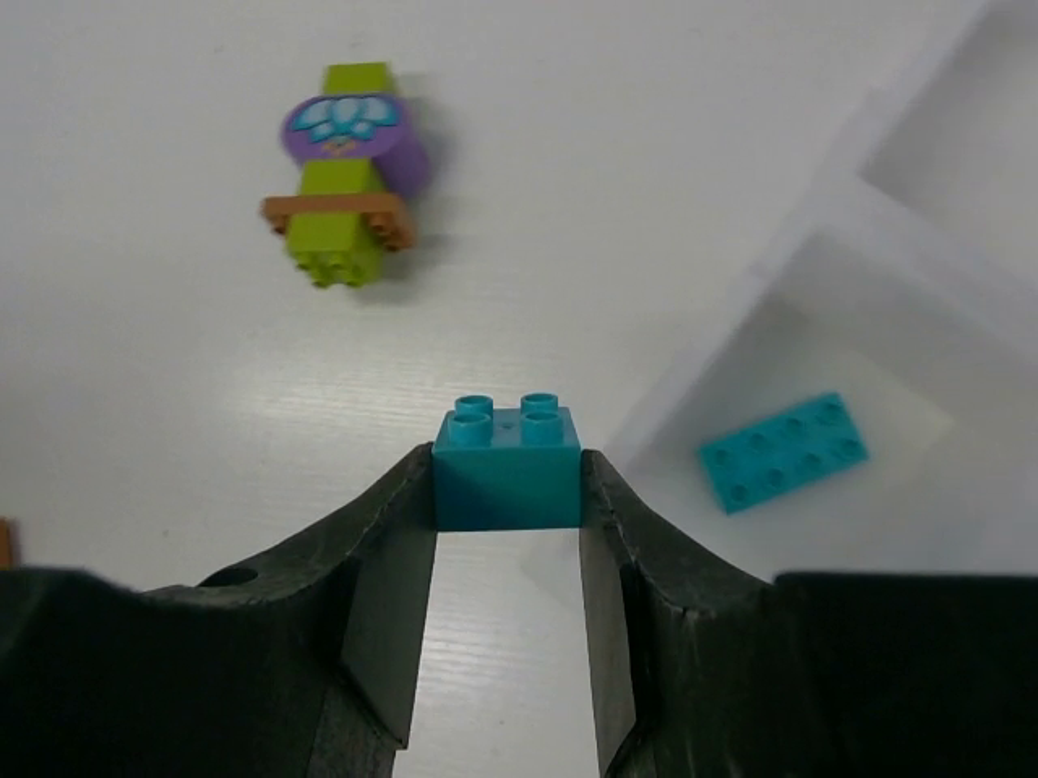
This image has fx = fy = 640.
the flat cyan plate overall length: 6.4cm
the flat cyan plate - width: 3.1cm
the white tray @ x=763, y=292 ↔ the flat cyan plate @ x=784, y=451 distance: 7.8cm
